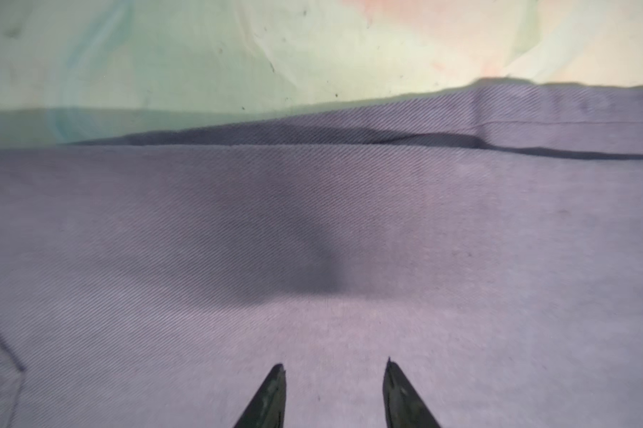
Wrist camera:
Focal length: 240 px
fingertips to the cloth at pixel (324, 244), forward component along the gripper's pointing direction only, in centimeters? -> Roughly 4.5cm.
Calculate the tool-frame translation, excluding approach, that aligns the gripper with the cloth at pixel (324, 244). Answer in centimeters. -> Left: 0.6cm, up: 2.4cm.
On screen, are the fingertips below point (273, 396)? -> No.
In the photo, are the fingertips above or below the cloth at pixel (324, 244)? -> Below.
